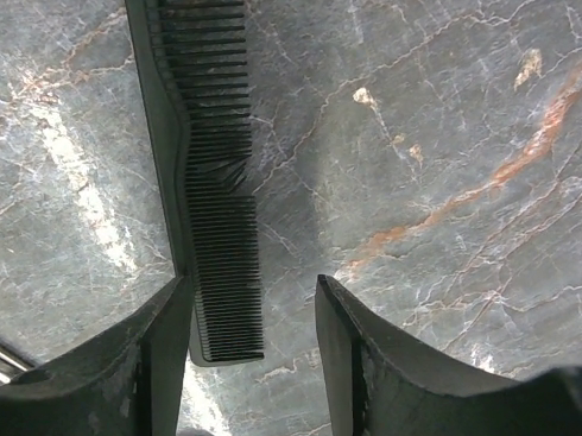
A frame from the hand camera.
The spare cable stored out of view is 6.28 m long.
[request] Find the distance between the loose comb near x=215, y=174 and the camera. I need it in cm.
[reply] 13.5 cm.
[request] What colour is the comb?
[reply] Black or very dark
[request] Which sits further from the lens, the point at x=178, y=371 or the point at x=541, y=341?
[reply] The point at x=541, y=341.
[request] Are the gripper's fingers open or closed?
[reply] Open
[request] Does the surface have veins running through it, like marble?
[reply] Yes, it does
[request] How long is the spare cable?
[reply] 6.28 m
